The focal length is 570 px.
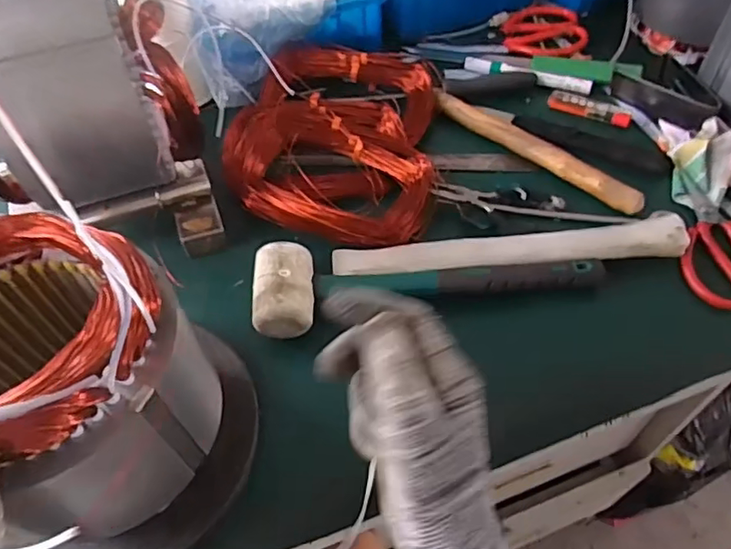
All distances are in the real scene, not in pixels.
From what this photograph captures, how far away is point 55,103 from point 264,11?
26.5 centimetres

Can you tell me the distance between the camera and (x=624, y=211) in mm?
512

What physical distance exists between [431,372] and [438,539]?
7.4cm

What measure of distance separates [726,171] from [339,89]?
41.1cm

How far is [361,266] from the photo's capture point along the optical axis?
491 millimetres

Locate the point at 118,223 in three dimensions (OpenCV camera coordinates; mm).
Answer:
(-213, -43, 506)

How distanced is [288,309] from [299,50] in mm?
329

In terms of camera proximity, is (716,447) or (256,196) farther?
(716,447)

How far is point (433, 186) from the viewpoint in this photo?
0.534m

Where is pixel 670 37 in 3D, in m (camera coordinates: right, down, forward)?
(0.340, -0.262, 0.641)

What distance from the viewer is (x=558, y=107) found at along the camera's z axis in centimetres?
61.5

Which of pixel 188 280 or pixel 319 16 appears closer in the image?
pixel 188 280

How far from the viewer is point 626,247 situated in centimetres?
47.2

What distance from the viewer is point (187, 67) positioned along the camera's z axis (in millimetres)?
606

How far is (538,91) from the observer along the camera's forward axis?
626mm

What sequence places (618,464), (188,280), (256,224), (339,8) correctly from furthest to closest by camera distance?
(618,464), (339,8), (256,224), (188,280)

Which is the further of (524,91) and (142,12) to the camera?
(524,91)

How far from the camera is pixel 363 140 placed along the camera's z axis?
1.825ft

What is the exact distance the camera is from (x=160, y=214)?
0.520m

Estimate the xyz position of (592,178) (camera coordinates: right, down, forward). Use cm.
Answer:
(20.9, -8.8, 52.6)

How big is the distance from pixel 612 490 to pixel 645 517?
362 mm

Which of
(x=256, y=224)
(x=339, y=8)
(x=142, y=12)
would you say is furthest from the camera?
(x=339, y=8)

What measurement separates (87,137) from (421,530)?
35.3 cm
